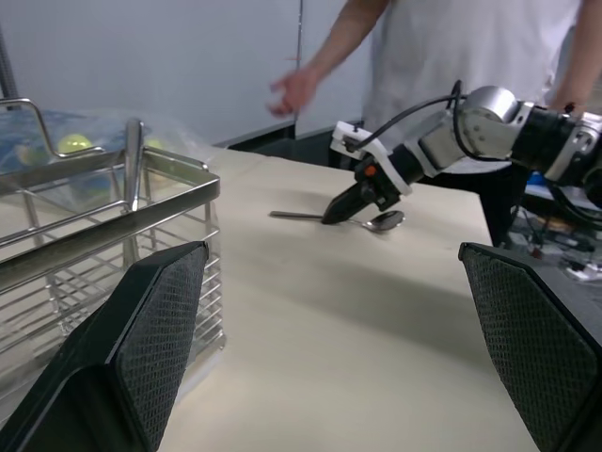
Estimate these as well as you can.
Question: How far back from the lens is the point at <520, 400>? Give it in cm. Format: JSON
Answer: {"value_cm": 7.5}

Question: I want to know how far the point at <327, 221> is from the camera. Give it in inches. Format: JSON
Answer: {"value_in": 18.9}

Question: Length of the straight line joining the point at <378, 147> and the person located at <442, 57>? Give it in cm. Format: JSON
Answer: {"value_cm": 44.0}

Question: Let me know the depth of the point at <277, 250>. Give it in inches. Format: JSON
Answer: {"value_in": 16.4}

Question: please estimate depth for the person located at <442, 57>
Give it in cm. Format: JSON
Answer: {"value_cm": 73.3}

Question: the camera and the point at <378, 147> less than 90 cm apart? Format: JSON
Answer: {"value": true}

